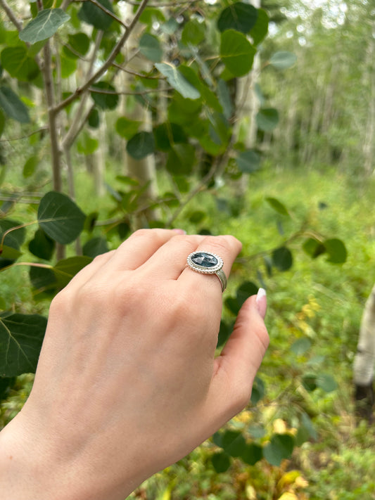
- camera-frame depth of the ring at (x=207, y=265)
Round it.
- 7 inches
